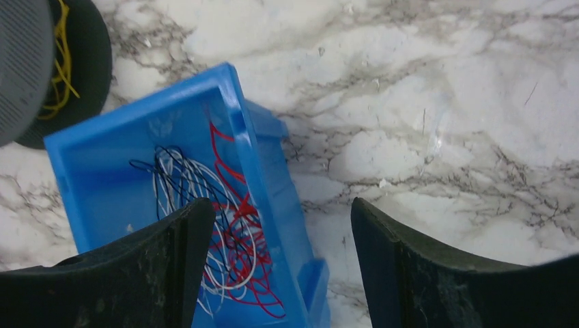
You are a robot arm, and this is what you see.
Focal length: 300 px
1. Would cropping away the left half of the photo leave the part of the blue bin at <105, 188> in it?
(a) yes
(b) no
(b) no
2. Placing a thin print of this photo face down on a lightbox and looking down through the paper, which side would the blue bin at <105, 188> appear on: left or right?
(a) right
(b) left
(a) right
